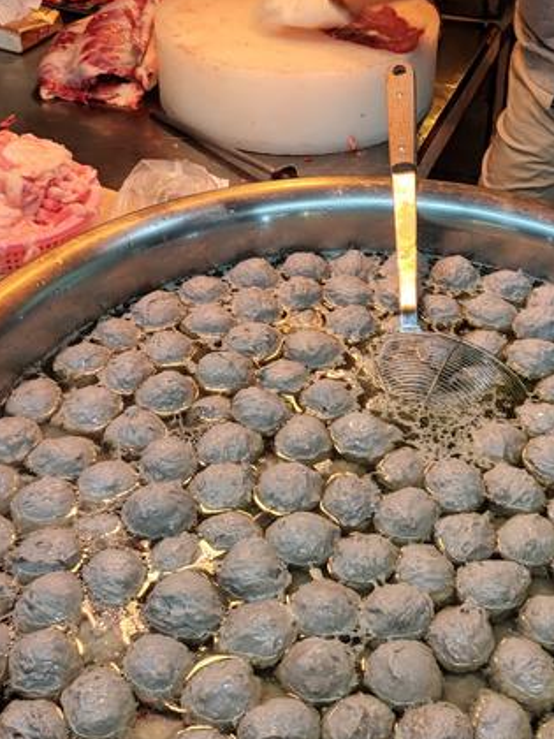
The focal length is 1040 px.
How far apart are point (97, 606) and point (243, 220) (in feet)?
2.00

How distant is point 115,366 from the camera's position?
1367 mm

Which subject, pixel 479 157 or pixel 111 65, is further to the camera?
pixel 479 157

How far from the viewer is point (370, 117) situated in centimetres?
227

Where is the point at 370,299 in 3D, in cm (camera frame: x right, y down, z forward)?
(13, -10, 148)

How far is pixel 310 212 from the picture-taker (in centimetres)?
152

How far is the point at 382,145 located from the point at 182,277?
0.96 metres

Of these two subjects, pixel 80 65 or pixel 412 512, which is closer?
pixel 412 512

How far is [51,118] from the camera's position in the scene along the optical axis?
2.49 meters

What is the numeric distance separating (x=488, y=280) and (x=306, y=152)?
0.92 meters

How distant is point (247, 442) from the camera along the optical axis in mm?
1264

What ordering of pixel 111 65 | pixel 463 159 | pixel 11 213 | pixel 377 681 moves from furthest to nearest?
pixel 463 159 > pixel 111 65 > pixel 11 213 > pixel 377 681

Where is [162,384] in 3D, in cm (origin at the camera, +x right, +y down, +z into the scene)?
(-14, 2, 134)

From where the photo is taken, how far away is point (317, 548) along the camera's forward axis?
114cm

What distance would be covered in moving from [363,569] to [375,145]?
4.65 ft

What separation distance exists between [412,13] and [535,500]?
1.56 metres

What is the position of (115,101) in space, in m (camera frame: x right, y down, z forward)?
(-0.39, -0.65, 2.49)

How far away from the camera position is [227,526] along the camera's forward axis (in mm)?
1169

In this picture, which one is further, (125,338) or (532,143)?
(532,143)

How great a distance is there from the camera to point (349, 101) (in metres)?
2.22

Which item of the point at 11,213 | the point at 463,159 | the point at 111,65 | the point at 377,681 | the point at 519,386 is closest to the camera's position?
the point at 377,681

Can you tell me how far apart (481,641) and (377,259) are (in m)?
0.66

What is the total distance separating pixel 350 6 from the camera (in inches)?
79.4
